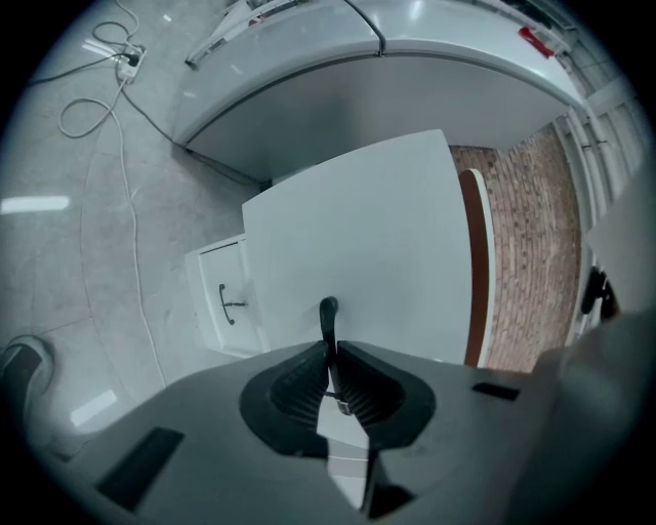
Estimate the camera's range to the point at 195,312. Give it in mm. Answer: 392 mm from the camera.
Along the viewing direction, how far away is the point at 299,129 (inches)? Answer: The camera is 17.2 in from the point at 299,129.
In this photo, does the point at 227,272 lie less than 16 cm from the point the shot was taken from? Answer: no
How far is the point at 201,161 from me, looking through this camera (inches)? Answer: I'd estimate 16.6 in.
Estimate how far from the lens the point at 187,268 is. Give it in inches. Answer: 15.0 in or so.
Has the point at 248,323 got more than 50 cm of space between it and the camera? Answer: no
